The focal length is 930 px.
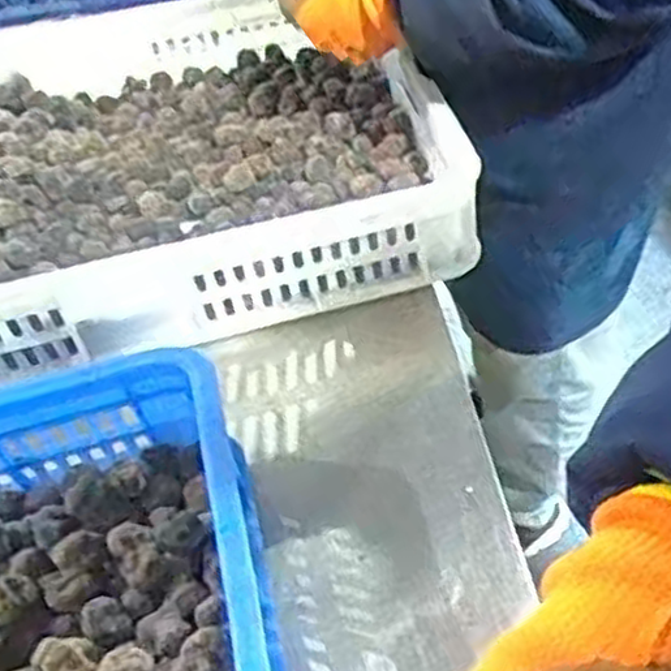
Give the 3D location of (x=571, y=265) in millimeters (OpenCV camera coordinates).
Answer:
(246, -73, 942)

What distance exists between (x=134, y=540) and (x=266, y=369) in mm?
190

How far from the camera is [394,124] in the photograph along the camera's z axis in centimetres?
88.1

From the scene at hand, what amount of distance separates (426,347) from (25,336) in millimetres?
306

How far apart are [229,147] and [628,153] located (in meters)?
0.378

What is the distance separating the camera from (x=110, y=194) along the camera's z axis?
864mm

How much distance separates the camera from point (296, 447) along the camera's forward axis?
2.287 ft

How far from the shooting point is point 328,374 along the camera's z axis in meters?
0.747

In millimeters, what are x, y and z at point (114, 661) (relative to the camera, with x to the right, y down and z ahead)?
(-123, 184, 544)

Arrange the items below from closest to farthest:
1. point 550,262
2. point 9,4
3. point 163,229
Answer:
point 163,229 → point 550,262 → point 9,4

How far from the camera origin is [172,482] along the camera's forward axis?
0.653 m

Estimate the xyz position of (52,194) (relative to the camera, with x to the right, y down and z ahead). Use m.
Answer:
(-0.243, -0.122, 0.850)

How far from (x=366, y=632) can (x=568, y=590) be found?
1.070 feet

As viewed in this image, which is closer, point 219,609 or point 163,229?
point 219,609

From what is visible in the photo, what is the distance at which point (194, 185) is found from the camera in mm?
874

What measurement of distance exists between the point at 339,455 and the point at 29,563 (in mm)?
216

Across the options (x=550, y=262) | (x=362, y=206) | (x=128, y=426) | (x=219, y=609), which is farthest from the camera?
(x=550, y=262)

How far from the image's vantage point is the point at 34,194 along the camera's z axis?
843mm

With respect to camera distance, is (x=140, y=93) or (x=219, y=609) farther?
(x=140, y=93)

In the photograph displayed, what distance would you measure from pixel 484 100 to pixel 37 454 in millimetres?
438

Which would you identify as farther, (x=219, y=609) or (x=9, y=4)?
(x=9, y=4)

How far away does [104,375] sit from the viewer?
630 mm

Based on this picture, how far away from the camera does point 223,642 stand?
55.4 centimetres
